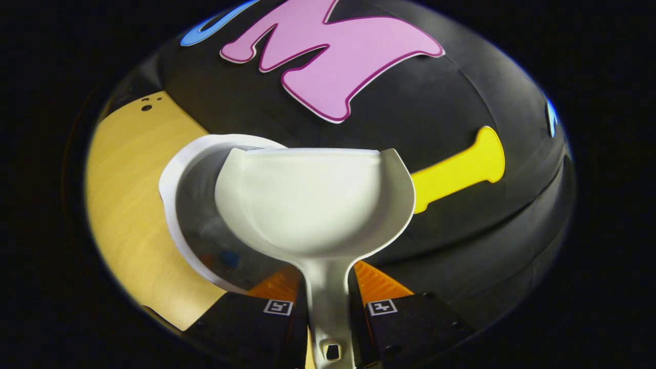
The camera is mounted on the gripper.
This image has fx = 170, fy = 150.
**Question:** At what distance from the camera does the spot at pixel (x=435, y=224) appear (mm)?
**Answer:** 394 millimetres

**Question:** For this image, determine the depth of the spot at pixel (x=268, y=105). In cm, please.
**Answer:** 27.0 centimetres

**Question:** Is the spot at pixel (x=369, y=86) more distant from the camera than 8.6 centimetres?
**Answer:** Yes

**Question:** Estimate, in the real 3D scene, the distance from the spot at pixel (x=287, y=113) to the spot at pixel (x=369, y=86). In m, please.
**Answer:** 0.161 metres

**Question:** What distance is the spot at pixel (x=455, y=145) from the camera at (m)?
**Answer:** 0.245 metres

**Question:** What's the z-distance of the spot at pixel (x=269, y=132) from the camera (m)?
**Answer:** 0.317 metres

